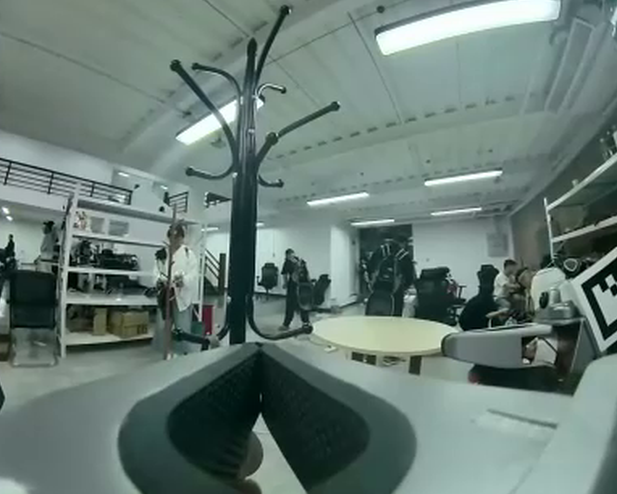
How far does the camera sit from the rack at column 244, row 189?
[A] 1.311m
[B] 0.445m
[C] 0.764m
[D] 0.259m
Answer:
[B]
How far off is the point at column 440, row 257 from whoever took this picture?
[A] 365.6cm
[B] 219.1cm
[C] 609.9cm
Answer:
[C]
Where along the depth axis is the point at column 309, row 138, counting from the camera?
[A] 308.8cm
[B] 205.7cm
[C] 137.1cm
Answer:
[A]
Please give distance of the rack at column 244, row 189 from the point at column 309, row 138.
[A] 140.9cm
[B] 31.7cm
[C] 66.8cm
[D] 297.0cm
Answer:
[D]
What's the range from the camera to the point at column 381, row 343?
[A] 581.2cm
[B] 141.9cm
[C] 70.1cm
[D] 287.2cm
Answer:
[B]
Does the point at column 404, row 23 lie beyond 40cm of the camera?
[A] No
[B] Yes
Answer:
[B]
